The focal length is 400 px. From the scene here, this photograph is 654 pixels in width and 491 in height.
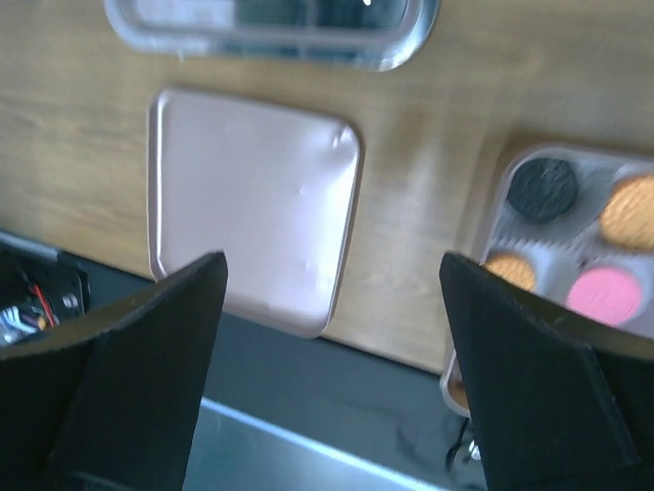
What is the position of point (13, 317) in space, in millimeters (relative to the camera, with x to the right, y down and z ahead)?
(-357, 78, 443)

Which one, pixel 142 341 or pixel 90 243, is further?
pixel 90 243

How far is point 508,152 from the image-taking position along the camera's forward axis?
0.887 ft

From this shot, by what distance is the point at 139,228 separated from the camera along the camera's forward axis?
14.81 inches

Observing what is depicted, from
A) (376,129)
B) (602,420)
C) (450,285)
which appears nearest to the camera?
(602,420)

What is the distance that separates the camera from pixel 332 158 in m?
0.305

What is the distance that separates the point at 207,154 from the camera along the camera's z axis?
13.24 inches

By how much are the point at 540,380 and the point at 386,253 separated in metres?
0.228

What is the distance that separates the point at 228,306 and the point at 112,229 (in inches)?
5.48

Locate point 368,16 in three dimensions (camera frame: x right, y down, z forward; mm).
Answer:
(25, -160, 275)

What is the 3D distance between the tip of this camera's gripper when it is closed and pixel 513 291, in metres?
0.066

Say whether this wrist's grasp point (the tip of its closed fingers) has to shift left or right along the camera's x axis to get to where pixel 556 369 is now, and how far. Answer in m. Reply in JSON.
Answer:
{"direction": "right", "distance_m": 0.046}

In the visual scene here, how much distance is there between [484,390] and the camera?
0.115 metres

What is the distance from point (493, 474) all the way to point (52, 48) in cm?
45.7

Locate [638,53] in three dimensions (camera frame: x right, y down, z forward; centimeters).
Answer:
(18.4, -11.7, 23.8)

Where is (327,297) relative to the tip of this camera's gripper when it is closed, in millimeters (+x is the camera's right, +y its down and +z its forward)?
(-2, 24, 185)

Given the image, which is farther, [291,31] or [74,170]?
[74,170]

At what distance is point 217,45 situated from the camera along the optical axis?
312 millimetres

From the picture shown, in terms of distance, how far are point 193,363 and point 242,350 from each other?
26.2cm

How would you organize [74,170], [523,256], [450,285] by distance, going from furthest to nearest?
[74,170] > [523,256] > [450,285]

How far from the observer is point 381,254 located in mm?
313

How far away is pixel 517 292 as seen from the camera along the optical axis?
0.341 ft

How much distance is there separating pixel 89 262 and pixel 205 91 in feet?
0.720

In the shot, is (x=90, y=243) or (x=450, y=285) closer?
(x=450, y=285)

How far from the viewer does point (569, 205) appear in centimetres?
25.8

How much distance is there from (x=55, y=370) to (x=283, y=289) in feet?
0.936

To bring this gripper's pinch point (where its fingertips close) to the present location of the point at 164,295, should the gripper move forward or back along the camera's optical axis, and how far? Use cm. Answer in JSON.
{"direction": "back", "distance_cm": 4.6}
